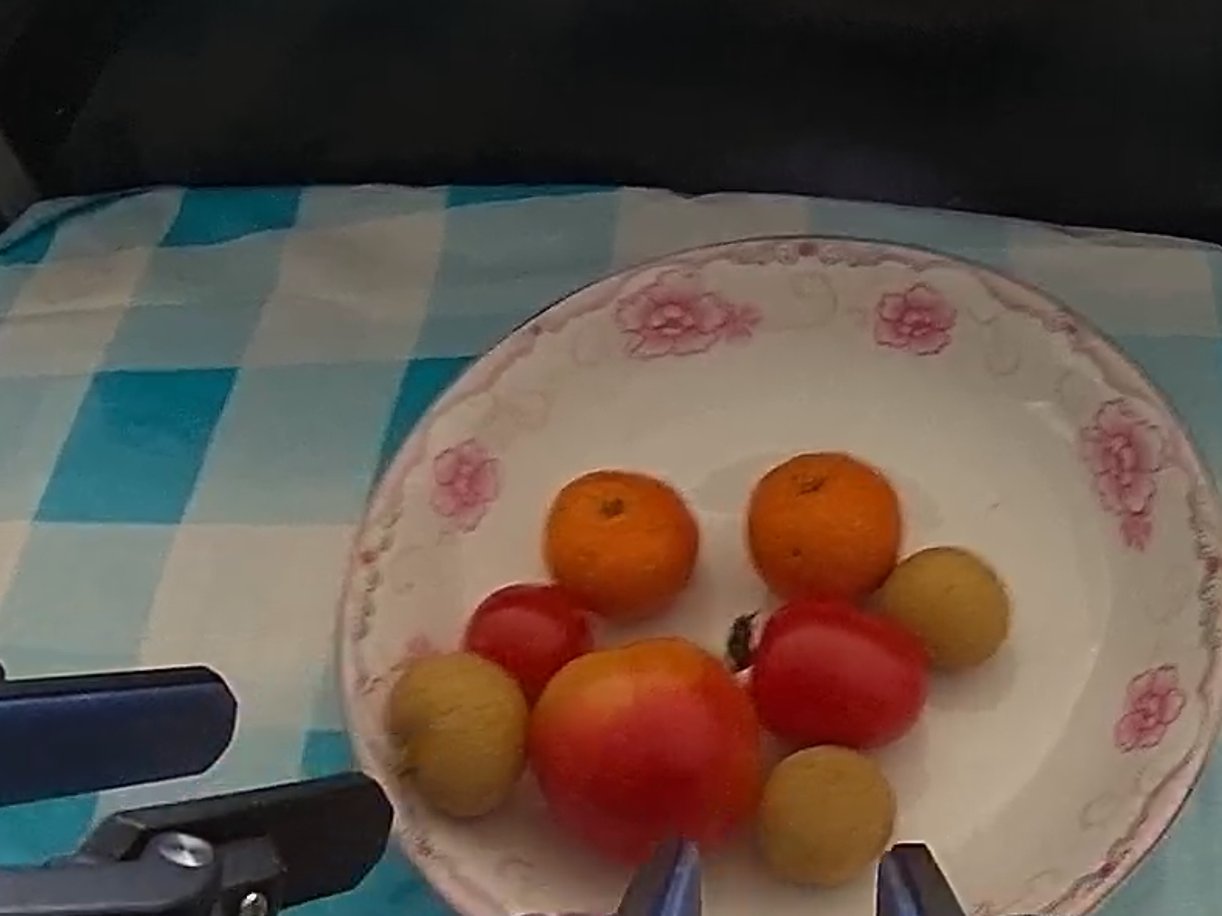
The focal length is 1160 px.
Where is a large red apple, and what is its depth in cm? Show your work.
Position in the image: (638, 738)
Edge pixels: (537, 779), (756, 719)
Apparent span = √((756 − 537)² + (779 − 719)²) = 227 px
Real span ≈ 4.1 cm
Distance from the camera = focal length × real span ÷ apparent span = 1160 × 4.1 ÷ 227 = 21.0 cm
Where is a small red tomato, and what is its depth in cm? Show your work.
Position in the image: (837, 674)
Edge pixels: (750, 667), (925, 681)
Apparent span = √((925 − 750)² + (681 − 667)²) = 176 px
Real span ≈ 3.4 cm
Distance from the camera = focal length × real span ÷ apparent span = 1160 × 3.4 ÷ 176 = 22.4 cm
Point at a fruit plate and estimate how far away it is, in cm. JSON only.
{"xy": [1045, 766], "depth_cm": 22.4}
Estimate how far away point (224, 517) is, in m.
0.285
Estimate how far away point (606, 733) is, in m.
0.200
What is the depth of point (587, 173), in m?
0.326
